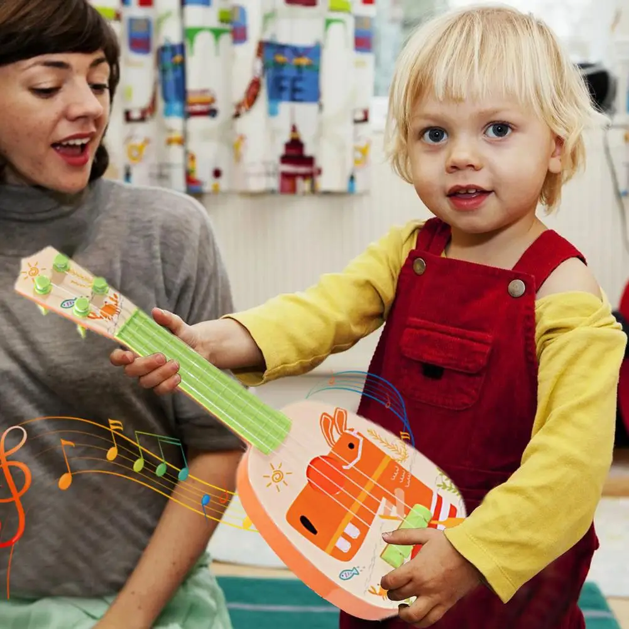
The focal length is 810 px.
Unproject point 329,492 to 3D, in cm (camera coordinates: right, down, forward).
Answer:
(1, 12, 55)

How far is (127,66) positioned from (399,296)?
5.24ft

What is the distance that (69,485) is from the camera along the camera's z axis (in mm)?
706

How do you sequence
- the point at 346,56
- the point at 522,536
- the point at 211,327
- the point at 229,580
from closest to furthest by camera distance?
the point at 522,536 → the point at 211,327 → the point at 229,580 → the point at 346,56

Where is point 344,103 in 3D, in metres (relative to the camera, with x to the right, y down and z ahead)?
(0.07, -0.52, 2.01)

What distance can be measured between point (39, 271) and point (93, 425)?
0.21 meters

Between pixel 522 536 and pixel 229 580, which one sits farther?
pixel 229 580

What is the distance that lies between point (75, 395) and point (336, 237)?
1.46 meters

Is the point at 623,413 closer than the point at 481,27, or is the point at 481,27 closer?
the point at 481,27

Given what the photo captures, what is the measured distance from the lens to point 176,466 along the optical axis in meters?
0.65

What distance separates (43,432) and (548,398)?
42 centimetres

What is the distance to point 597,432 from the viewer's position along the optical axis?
51 centimetres

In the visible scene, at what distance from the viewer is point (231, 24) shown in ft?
6.59

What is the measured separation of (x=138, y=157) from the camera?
6.87ft

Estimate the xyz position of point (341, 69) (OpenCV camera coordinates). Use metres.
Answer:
(0.07, -0.60, 1.98)

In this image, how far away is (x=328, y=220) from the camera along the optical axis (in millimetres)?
2131

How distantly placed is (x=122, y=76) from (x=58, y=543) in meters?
1.54

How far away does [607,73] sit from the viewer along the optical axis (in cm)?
205

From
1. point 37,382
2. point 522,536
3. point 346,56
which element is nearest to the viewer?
point 522,536

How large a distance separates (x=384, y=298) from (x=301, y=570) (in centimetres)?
22

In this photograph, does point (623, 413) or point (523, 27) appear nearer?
point (523, 27)

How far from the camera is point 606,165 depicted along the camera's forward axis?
210 cm

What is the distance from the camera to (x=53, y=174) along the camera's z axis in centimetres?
72
